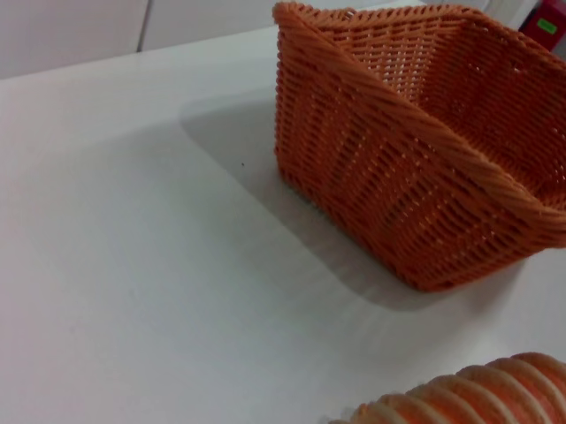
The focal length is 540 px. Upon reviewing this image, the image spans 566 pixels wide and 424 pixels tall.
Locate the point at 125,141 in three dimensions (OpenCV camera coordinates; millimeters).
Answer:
(-87, -42, 309)

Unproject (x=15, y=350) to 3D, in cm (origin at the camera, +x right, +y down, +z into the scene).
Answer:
(-9.4, 4.9, 19.7)

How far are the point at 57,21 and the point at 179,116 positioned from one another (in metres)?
0.09

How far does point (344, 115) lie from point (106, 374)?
0.16m

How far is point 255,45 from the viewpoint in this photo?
0.48 metres

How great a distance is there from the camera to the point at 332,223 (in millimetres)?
322

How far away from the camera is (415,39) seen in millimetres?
425

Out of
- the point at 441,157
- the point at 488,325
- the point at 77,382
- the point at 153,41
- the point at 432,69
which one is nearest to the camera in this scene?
the point at 77,382

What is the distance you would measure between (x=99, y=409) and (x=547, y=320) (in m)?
0.27

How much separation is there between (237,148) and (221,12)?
156mm

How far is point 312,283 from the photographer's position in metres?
0.28

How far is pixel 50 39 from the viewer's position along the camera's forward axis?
322 millimetres

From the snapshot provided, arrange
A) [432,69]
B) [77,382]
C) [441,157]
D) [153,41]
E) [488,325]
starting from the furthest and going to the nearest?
[432,69] > [153,41] > [488,325] > [441,157] > [77,382]

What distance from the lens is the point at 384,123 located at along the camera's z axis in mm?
257

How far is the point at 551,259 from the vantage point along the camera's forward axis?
0.39 metres

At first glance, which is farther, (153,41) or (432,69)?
(432,69)

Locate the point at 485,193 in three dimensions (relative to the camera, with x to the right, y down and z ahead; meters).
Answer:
(0.088, -0.009, 0.229)

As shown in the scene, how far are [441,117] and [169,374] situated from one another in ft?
1.17

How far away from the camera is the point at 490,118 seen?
463 mm

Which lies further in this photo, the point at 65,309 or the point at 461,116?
the point at 461,116

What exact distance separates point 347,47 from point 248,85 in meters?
0.09

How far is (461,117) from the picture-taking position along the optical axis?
47.4 centimetres
